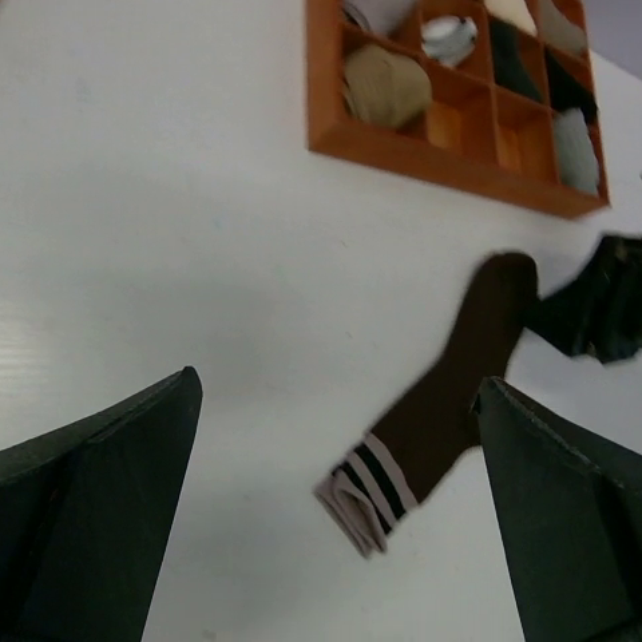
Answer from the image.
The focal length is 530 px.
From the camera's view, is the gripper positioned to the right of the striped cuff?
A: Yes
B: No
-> B
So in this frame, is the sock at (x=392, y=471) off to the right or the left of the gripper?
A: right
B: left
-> A
